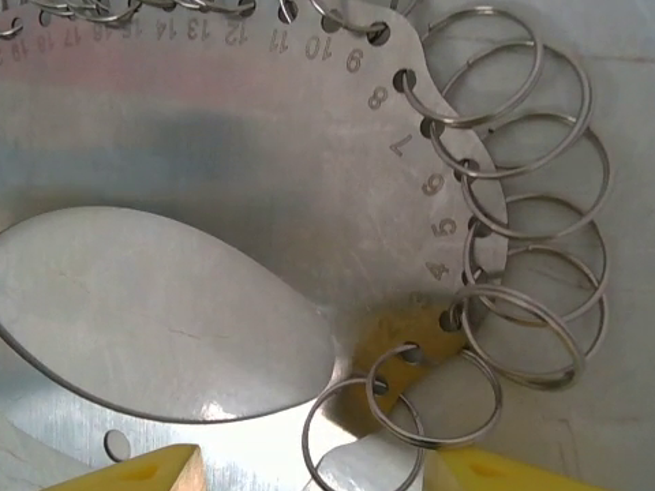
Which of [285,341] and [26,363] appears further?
[26,363]

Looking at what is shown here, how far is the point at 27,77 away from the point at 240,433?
0.11 meters

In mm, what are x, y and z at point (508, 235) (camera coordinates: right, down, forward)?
(32, -2, 96)

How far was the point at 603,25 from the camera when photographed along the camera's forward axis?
9.0 cm

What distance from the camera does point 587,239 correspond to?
0.300 feet

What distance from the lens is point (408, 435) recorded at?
0.10 meters

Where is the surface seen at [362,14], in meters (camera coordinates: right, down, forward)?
(0.007, -0.044, 0.105)

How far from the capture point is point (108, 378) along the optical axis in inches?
5.30

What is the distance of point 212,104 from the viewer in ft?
0.39

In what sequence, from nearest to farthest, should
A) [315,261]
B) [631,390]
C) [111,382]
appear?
[631,390] < [315,261] < [111,382]

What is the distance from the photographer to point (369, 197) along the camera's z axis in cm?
10.6

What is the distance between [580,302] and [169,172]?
90 millimetres

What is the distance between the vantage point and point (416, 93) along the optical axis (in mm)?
102

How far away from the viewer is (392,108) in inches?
4.07

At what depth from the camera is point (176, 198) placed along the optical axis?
0.12 meters

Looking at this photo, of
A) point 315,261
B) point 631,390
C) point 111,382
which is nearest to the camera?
point 631,390

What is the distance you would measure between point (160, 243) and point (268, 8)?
0.06m

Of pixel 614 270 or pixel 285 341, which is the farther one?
pixel 285 341

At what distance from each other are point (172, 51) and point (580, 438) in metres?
0.12

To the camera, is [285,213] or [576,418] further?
[285,213]

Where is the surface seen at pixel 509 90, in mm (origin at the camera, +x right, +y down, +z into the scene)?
(32, -27, 95)

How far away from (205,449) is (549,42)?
11.0 cm

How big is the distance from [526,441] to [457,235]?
39 millimetres
